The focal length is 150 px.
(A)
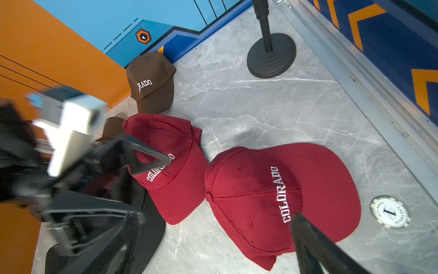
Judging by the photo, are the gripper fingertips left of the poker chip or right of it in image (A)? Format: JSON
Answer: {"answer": "left"}
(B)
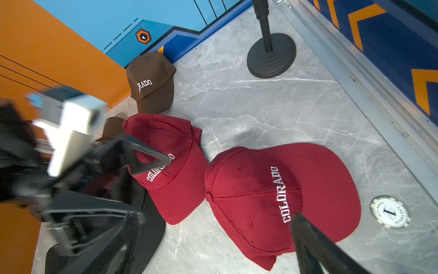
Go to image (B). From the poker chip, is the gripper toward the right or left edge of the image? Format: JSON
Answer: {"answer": "left"}
